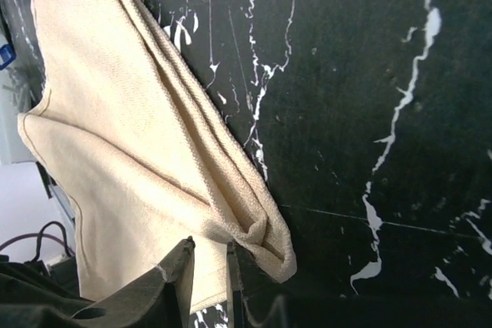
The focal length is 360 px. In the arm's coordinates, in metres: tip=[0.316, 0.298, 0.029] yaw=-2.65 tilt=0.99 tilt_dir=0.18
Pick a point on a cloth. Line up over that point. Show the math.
Cloth: at (124, 132)
Going straight down, the gripper lands at: (219, 240)
Offset right in the image ≈ -0.100 m
Offset up in the image ≈ 0.013 m
Image right, in the arm's axes = (cos(yaw), sin(yaw)) = (cos(-2.65), sin(-2.65)) = (-0.882, -0.472)
Image up, in the arm's axes = (-sin(yaw), cos(yaw)) = (0.472, -0.882)
Move = offset right × image right + offset up × image up = -0.100 × (-0.882, -0.472) + 0.013 × (0.472, -0.882) = (0.094, 0.036) m
Target = tip + move = (0.316, 0.298) + (0.094, 0.036) = (0.410, 0.334) m
Length of the move = √(0.094² + 0.036²) = 0.101 m
Already lined up (within 0.02 m)? 0.101 ≥ 0.02, so no
